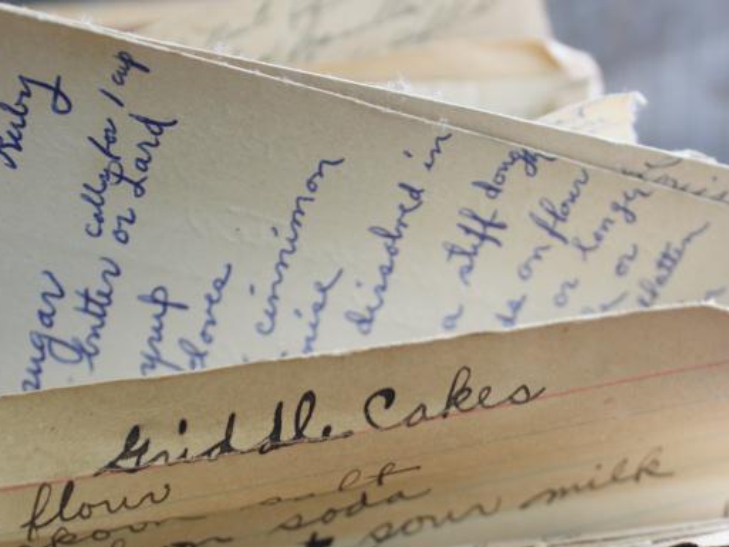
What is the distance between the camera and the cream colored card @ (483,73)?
about 26.0 cm
